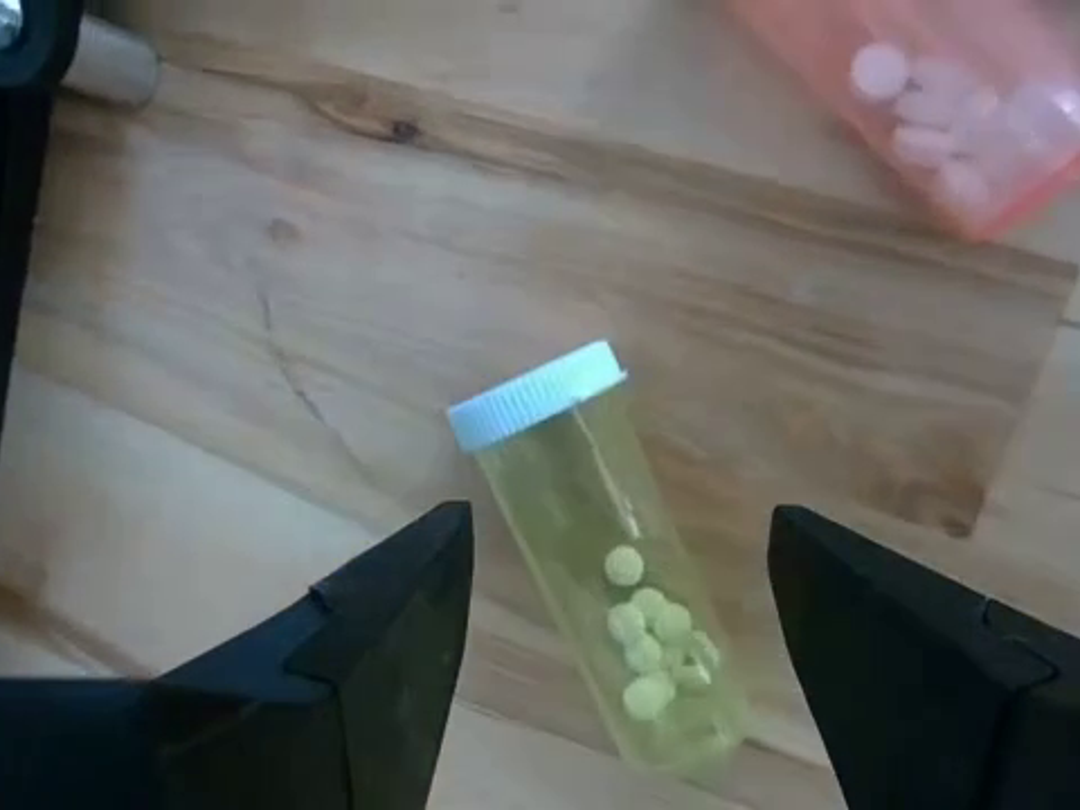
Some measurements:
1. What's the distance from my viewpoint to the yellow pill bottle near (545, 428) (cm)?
Its depth is about 11.9 cm.
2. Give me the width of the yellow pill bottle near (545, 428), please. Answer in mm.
About 25 mm.
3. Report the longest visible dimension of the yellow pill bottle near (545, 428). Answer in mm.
Maybe 71 mm.
